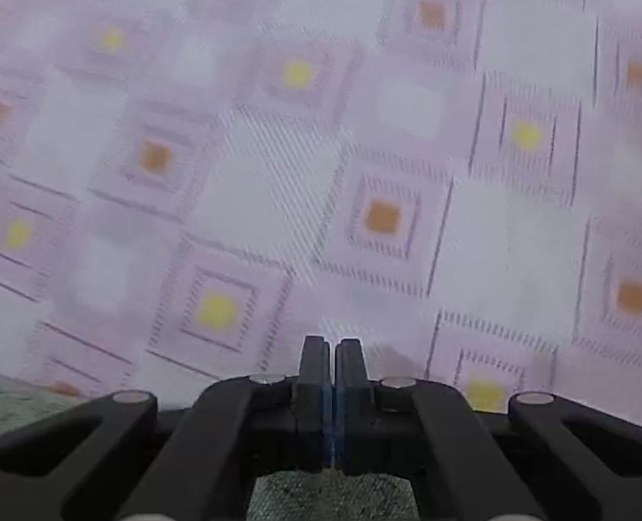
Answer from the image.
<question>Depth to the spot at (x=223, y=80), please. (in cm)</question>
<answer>18.3 centimeters</answer>
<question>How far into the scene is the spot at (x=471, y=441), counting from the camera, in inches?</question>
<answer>3.1 inches</answer>
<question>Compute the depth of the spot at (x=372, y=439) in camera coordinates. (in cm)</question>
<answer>9.5 centimeters</answer>
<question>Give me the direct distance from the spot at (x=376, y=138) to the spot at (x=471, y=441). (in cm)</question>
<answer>10.9 centimeters</answer>
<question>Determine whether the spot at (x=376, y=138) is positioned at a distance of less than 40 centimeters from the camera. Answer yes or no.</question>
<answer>Yes</answer>
